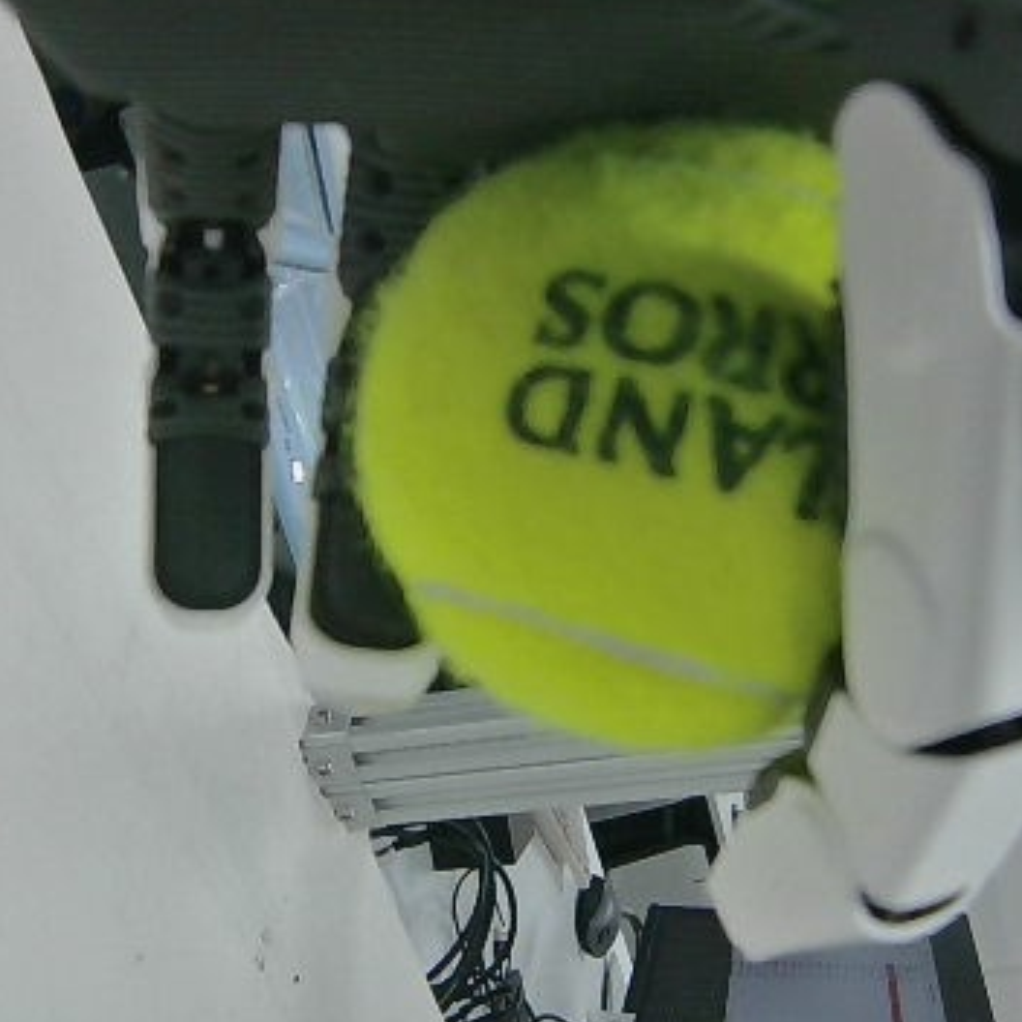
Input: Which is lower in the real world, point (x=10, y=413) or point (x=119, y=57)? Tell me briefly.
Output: Point (x=10, y=413) is lower.
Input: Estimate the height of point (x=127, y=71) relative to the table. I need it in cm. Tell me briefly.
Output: Its height is 23.8 cm.
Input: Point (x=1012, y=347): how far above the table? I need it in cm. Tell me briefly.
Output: It's 29.2 cm up.
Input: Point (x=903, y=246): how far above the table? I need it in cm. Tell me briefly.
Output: It's 28.8 cm up.
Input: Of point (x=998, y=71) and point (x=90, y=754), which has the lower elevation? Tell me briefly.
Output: Point (x=90, y=754) is lower.
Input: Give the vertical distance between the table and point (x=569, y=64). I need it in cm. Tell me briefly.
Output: Its height is 26.8 cm.
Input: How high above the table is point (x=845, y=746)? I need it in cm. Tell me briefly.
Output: Its height is 27.9 cm.
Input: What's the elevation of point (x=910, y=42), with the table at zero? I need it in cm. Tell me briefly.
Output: Its height is 28.9 cm.
